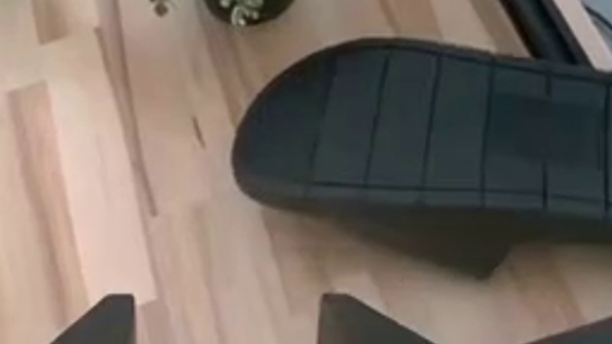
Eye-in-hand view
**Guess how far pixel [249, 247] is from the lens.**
455 millimeters.

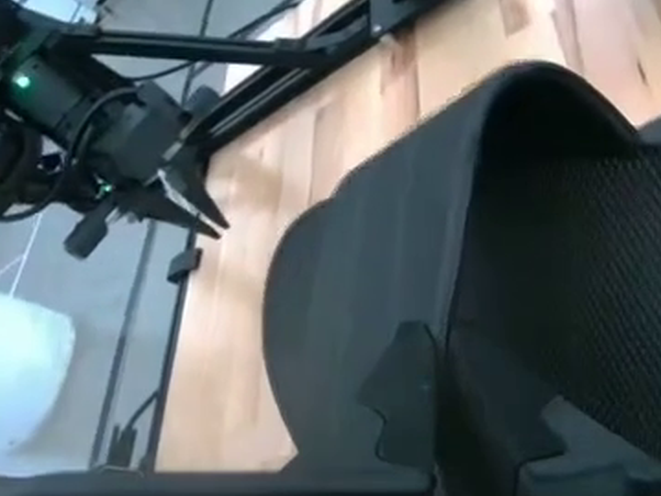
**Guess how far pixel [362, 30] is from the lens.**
638 millimeters.

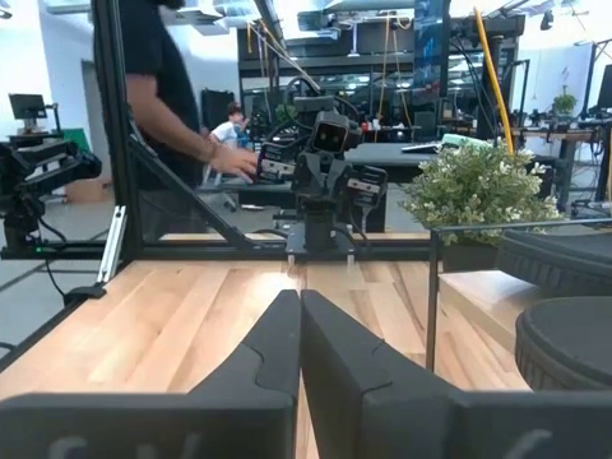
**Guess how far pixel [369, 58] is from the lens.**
4820 millimeters.

